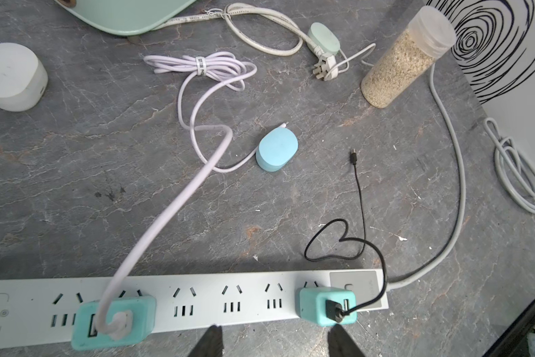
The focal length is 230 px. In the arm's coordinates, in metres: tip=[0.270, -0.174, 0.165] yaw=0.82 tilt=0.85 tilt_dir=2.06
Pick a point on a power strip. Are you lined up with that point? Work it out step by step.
Power strip: at (197, 299)
Where the gripper would land if lowered vertically: (226, 305)
Error right in the picture ≈ -0.027 m
Error up in the picture ≈ 0.005 m
Picture right, in the arm's axes = (cos(yaw), sin(yaw)) = (cos(0.82), sin(0.82)) = (0.682, 0.731)
Picture up, in the arm's axes = (-sin(yaw), cos(yaw)) = (-0.731, 0.682)
Move = error right × picture right + error up × picture up = -0.027 × (0.682, 0.731) + 0.005 × (-0.731, 0.682) = (-0.022, -0.016) m
Goal = tip + move = (0.270, -0.174) + (-0.022, -0.016) = (0.248, -0.190) m
Length of the move = √((-0.022)² + (-0.016)²) = 0.027 m
Lined up (within 0.02 m)? 0.027 ≥ 0.02, so no
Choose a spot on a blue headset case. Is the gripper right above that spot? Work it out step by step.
Blue headset case: at (276, 151)
Where the gripper would land if lowered vertically: (226, 305)
Error right in the picture ≈ 0.052 m
Error up in the picture ≈ 0.164 m
Picture right, in the arm's axes = (cos(yaw), sin(yaw)) = (cos(0.82), sin(0.82)) = (0.682, 0.731)
Picture up, in the arm's axes = (-sin(yaw), cos(yaw)) = (-0.731, 0.682)
Move = error right × picture right + error up × picture up = 0.052 × (0.682, 0.731) + 0.164 × (-0.731, 0.682) = (-0.084, 0.150) m
Goal = tip + move = (0.270, -0.174) + (-0.084, 0.150) = (0.186, -0.024) m
Length of the move = √((-0.084)² + 0.150²) = 0.172 m
Lined up (within 0.02 m)? 0.172 ≥ 0.02, so no
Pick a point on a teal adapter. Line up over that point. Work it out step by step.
Teal adapter: at (143, 318)
Where the gripper would land if lowered vertically: (226, 305)
Error right in the picture ≈ -0.062 m
Error up in the picture ≈ -0.004 m
Picture right, in the arm's axes = (cos(yaw), sin(yaw)) = (cos(0.82), sin(0.82)) = (0.682, 0.731)
Picture up, in the arm's axes = (-sin(yaw), cos(yaw)) = (-0.731, 0.682)
Move = error right × picture right + error up × picture up = -0.062 × (0.682, 0.731) + (-0.004) × (-0.731, 0.682) = (-0.039, -0.048) m
Goal = tip + move = (0.270, -0.174) + (-0.039, -0.048) = (0.231, -0.222) m
Length of the move = √((-0.039)² + (-0.048)²) = 0.062 m
Already lined up (within 0.02 m)? 0.062 ≥ 0.02, so no
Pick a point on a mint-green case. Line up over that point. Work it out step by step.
Mint-green case: at (323, 39)
Where the gripper would land if lowered vertically: (226, 305)
Error right in the picture ≈ 0.135 m
Error up in the picture ≈ 0.375 m
Picture right, in the arm's axes = (cos(yaw), sin(yaw)) = (cos(0.82), sin(0.82)) = (0.682, 0.731)
Picture up, in the arm's axes = (-sin(yaw), cos(yaw)) = (-0.731, 0.682)
Move = error right × picture right + error up × picture up = 0.135 × (0.682, 0.731) + 0.375 × (-0.731, 0.682) = (-0.182, 0.354) m
Goal = tip + move = (0.270, -0.174) + (-0.182, 0.354) = (0.088, 0.180) m
Length of the move = √((-0.182)² + 0.354²) = 0.398 m
Already lined up (within 0.02 m)? 0.398 ≥ 0.02, so no
